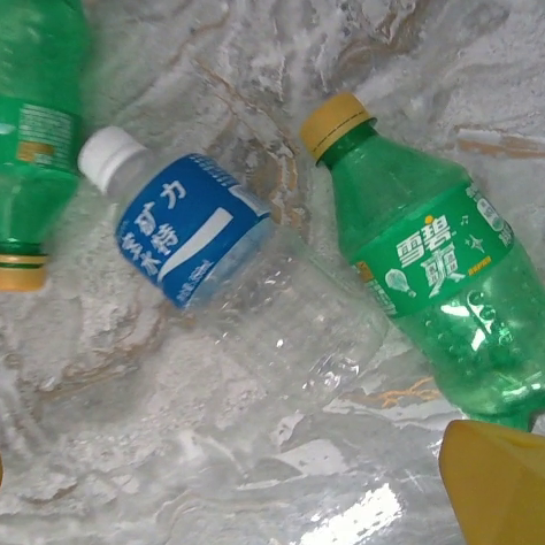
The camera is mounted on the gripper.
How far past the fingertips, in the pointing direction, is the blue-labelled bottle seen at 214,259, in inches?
4in
